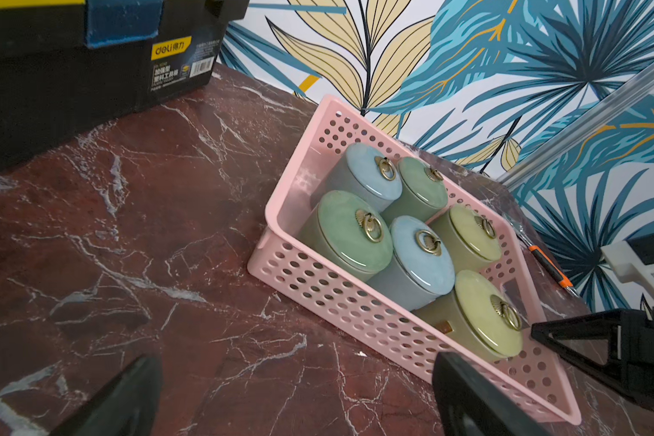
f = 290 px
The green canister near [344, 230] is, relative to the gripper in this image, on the right.
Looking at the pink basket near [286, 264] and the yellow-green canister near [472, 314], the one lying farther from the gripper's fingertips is the yellow-green canister.
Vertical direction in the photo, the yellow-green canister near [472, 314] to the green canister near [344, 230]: up.
